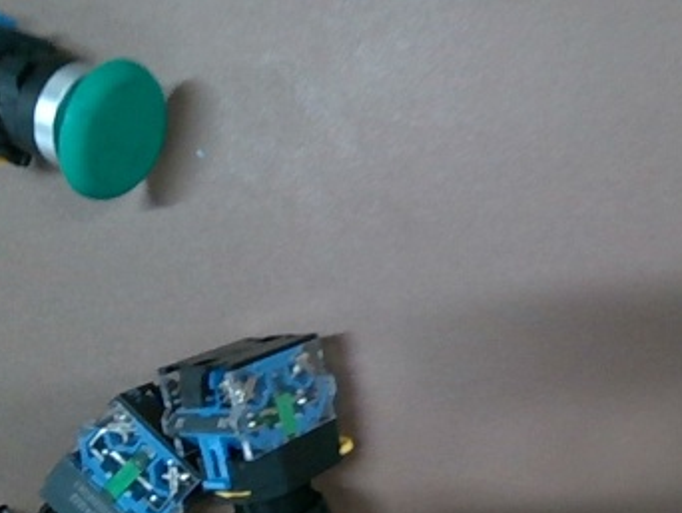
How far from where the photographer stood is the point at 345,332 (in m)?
0.230

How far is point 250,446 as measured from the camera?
19.9 cm

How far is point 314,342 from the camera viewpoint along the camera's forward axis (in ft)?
0.713

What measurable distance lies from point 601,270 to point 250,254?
0.103 meters

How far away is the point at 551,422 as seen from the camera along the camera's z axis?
0.213 m

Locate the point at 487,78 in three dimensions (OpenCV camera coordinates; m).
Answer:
(0.041, -0.049, 0.214)

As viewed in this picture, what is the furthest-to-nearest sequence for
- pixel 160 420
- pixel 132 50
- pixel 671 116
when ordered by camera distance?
pixel 132 50
pixel 160 420
pixel 671 116

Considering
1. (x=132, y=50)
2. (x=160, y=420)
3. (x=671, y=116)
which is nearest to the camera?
(x=671, y=116)

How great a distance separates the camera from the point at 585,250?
20.8 cm

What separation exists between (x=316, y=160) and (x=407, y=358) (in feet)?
0.207

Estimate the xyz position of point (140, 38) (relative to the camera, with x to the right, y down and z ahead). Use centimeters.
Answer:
(-5.7, -6.3, 24.2)

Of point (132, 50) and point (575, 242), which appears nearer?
point (575, 242)

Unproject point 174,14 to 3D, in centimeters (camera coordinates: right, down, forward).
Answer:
(-4.7, -6.9, 23.9)

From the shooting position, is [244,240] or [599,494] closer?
[599,494]

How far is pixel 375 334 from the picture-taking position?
22.7 cm

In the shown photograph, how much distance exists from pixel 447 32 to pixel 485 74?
16 mm

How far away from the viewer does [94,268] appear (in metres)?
0.251

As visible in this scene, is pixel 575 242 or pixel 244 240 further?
pixel 244 240

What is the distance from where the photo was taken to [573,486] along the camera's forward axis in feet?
0.698

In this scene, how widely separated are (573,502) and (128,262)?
0.152 meters

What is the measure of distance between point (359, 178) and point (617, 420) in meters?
0.101

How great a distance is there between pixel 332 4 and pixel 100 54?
7.2cm

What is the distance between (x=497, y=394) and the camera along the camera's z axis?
21.8 centimetres
